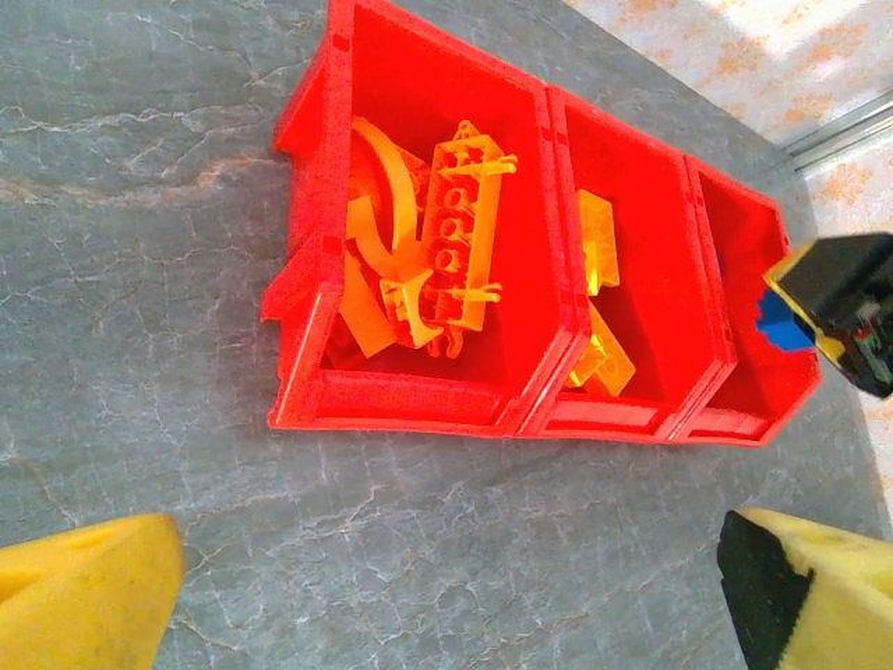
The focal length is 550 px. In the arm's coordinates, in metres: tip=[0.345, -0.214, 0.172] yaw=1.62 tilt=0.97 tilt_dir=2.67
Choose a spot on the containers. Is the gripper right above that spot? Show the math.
Containers: pixel (417, 405)
Spot straight below the gripper: (215, 538)
Offset right in the picture ≈ 0.069 m
Offset up in the picture ≈ 0.055 m
Picture right, in the arm's axes = (cos(yaw), sin(yaw)) = (cos(1.62), sin(1.62)) = (-0.049, 0.999)
Picture up, in the arm's axes = (-sin(yaw), cos(yaw)) = (-0.999, -0.049)
Move = offset right × picture right + offset up × picture up = 0.069 × (-0.049, 0.999) + 0.055 × (-0.999, -0.049) = (-0.058, 0.066) m
Goal = tip + move = (0.345, -0.214) + (-0.058, 0.066) = (0.287, -0.148) m
Distance to move = √((-0.058)² + 0.066²) = 0.088 m
Lined up (within 0.02 m)? 0.088 ≥ 0.02, so no
